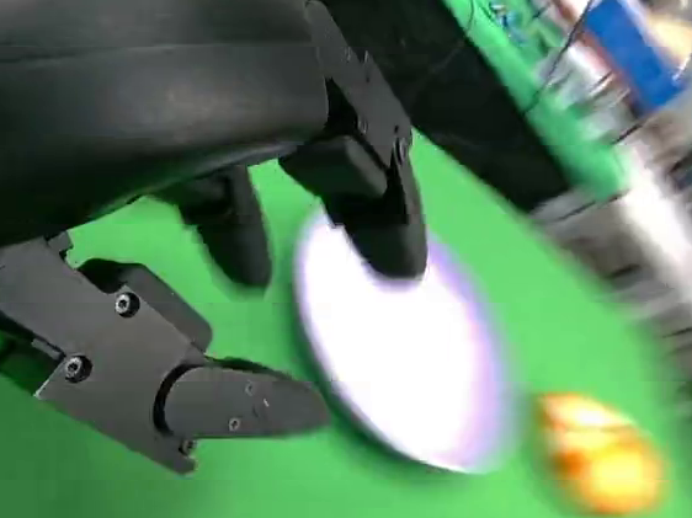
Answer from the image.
Q: which is nearer, the surface at (489,487) or the surface at (450,302)
A: surface at (489,487)
Q: Which is farther from the spot the photo was taken from, the surface at (640,494) or the surface at (472,496)?
A: surface at (640,494)
Q: Who's closer to the camera, the surface at (310,293) or the surface at (283,465)?
A: surface at (283,465)
Q: So how far away from us is the surface at (613,99) in this picture, in m?
A: 0.927
